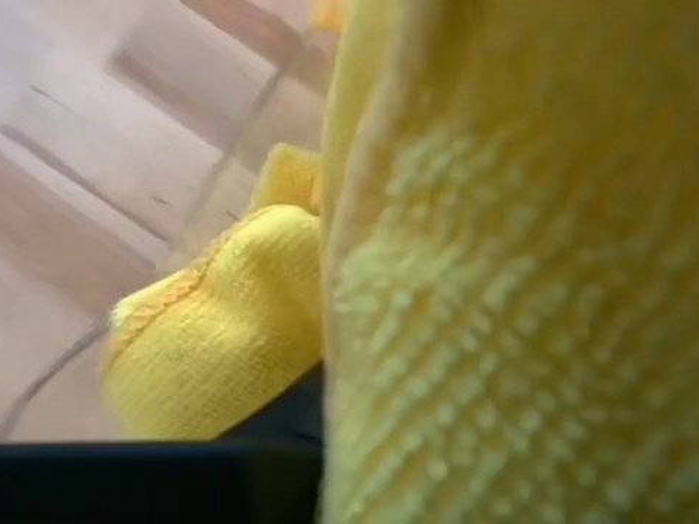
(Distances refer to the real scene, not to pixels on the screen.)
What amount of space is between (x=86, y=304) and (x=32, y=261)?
30mm

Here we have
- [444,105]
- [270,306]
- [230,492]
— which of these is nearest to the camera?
[230,492]

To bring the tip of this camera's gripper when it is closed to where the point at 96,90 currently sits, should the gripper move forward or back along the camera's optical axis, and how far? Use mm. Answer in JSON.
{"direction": "forward", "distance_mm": 108}

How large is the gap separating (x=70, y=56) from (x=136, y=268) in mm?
95

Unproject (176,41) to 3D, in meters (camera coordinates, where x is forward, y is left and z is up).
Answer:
(0.212, 0.074, 0.095)

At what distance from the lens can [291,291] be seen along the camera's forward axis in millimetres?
113

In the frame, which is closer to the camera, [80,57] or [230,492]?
[230,492]

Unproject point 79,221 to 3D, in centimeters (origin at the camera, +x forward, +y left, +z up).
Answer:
(21.6, 11.6, 1.7)

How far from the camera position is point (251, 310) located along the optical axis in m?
0.11

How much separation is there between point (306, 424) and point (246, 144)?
169 mm

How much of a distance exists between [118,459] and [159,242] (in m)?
0.19

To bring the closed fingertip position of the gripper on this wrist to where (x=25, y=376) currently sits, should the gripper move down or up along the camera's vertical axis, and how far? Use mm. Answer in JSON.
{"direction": "down", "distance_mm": 31}

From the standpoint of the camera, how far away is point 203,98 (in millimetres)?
212

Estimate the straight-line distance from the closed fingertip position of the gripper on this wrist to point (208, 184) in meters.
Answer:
0.14

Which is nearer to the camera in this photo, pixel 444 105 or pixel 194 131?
pixel 444 105

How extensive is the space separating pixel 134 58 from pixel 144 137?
3.4 centimetres

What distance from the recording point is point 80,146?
216mm

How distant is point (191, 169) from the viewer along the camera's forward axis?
21.3 cm

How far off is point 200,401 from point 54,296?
145mm

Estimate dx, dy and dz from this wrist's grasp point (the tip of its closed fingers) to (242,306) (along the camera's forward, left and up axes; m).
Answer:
(0.005, 0.046, 0.009)

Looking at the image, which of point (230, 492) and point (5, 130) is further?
point (5, 130)

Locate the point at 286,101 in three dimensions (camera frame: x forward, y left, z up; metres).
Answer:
(0.209, 0.027, 0.070)

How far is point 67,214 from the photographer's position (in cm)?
21.7

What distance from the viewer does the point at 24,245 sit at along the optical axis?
218 millimetres

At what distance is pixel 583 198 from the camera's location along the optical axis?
51 mm

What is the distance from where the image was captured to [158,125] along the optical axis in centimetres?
21.3

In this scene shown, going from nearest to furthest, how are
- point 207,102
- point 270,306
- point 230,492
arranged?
point 230,492 → point 270,306 → point 207,102
